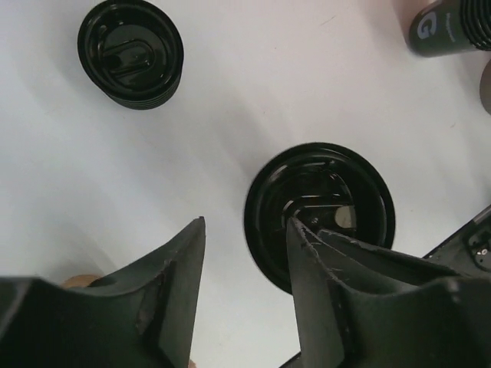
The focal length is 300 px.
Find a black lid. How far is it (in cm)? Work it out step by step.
Pixel: (130, 44)
Opposite edges: (79, 54), (182, 54)
Size in pixels = 182 - 79 = 103 px
True size ≈ 8.8 cm
Depth = focal length × true size / size in pixels = 300 × 8.8 / 103 = 25.6 cm
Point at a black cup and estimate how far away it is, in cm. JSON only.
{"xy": [449, 27], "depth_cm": 34.1}
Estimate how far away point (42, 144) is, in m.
0.327
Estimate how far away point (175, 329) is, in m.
0.088
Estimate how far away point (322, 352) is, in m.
0.081
